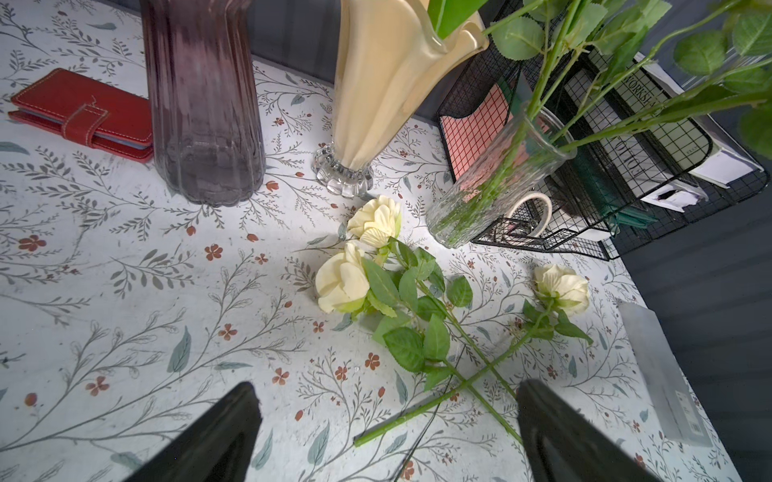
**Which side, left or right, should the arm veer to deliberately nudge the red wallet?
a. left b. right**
a

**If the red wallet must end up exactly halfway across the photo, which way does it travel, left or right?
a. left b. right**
b

